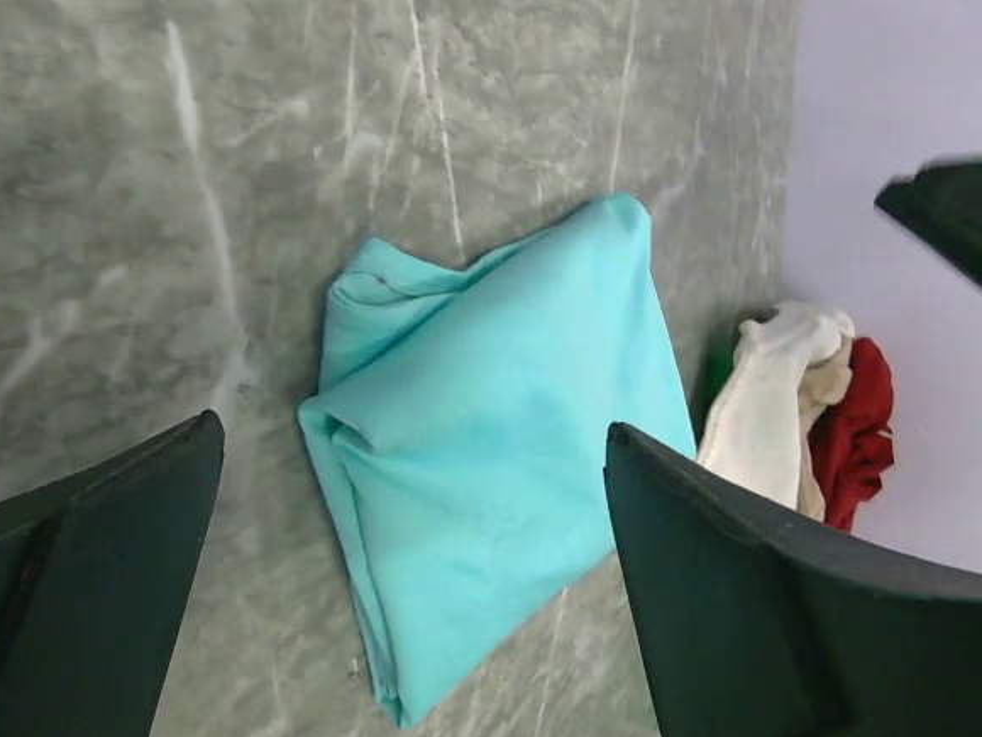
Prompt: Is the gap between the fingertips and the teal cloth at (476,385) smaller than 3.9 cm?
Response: nope

